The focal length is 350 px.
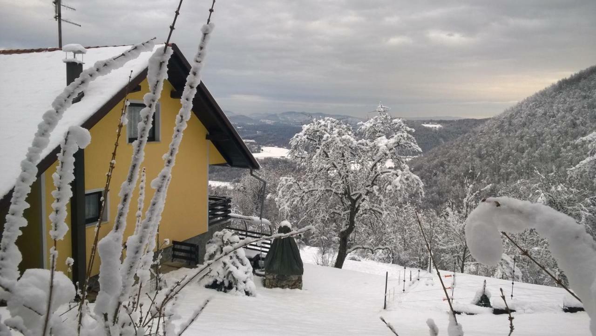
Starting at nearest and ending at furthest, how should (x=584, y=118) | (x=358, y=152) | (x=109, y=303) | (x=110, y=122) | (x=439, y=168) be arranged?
1. (x=109, y=303)
2. (x=110, y=122)
3. (x=358, y=152)
4. (x=584, y=118)
5. (x=439, y=168)

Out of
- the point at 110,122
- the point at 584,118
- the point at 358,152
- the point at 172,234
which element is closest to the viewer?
the point at 110,122

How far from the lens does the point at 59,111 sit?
32.7 inches

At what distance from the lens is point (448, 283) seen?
10.9 meters

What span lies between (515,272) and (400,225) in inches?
307

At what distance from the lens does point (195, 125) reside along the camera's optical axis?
369 inches

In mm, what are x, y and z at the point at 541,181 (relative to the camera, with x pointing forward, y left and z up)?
(18359, -12622, -699)

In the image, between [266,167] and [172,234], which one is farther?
[266,167]

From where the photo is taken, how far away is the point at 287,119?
20.0 metres

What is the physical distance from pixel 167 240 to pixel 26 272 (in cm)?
158

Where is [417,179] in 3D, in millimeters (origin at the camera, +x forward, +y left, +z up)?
(12727, -4304, -401)

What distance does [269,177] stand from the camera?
34125mm

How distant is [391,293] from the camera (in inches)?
391

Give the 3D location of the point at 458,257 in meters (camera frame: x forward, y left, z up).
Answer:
(21.44, -9.73, -5.43)

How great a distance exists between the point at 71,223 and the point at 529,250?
20003 mm

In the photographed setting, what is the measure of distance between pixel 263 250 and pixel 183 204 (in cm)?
326

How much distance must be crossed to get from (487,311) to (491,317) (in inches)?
20.7

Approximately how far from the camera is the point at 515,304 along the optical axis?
775cm

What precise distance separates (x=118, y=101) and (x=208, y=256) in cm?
401

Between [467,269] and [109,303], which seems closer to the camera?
[109,303]

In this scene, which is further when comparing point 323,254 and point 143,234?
point 323,254

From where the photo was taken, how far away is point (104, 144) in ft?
21.6

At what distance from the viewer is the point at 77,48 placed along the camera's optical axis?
583cm
